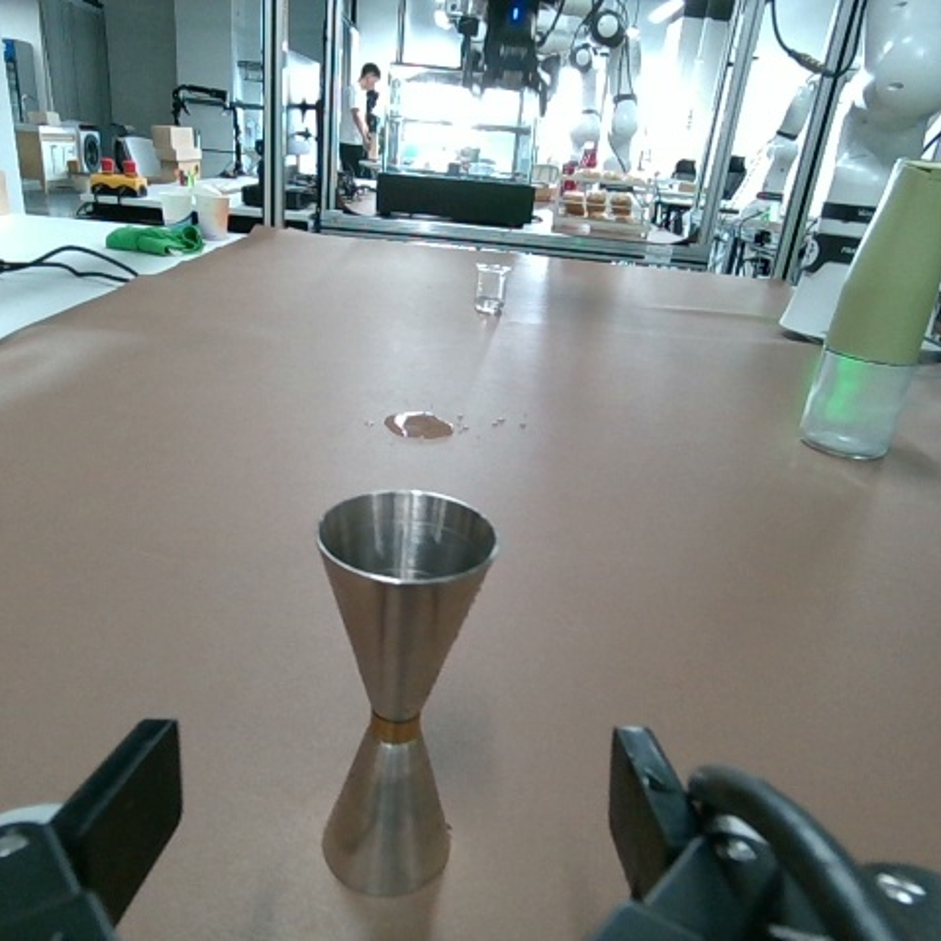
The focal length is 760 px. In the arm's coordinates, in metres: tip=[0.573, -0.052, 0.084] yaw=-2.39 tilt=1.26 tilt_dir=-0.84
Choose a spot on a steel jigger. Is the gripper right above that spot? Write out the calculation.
Steel jigger: pixel (404, 687)
Spot straight below the gripper: below the image
Error right in the image ≈ 0.001 m
Error up in the image ≈ 0.042 m
Image right, in the arm's axes = (cos(yaw), sin(yaw)) = (cos(-2.39), sin(-2.39)) = (-0.731, -0.683)
Image up, in the arm's axes = (-sin(yaw), cos(yaw)) = (0.683, -0.731)
Move = error right × image right + error up × image up = 0.001 × (-0.731, -0.683) + 0.042 × (0.683, -0.731) = (0.028, -0.031) m
New position = tip + move = (0.573, -0.052) + (0.028, -0.031) = (0.601, -0.083) m
Distance to move = √(0.028² + (-0.031)²) = 0.042 m
Lined up (within 0.02 m)? 0.042 ≥ 0.02, so no
